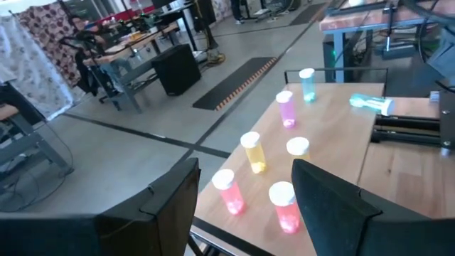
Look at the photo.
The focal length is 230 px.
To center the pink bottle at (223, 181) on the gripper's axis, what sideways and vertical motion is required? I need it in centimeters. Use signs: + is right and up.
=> -1.7, -9.4
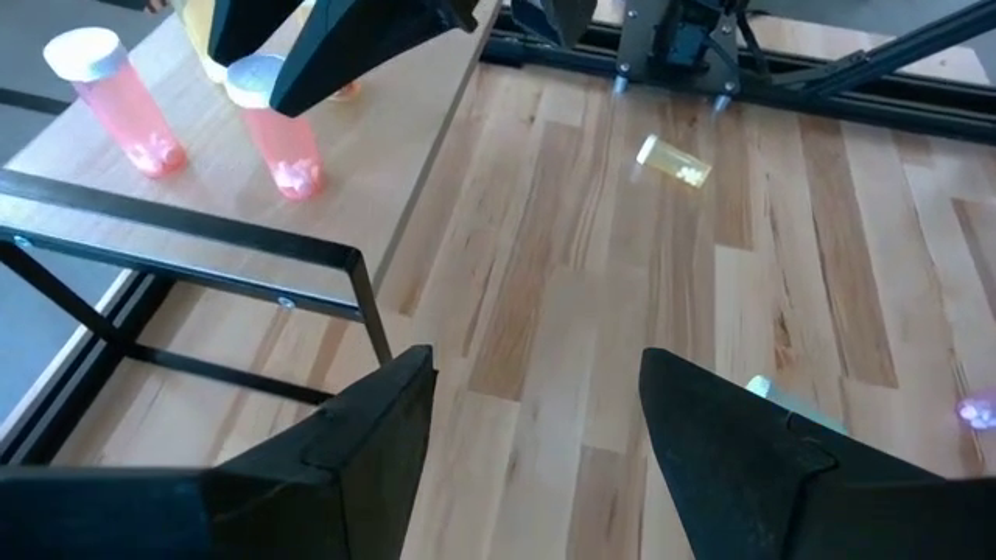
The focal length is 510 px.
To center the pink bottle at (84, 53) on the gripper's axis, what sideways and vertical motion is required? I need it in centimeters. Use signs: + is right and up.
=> -17.5, 7.4
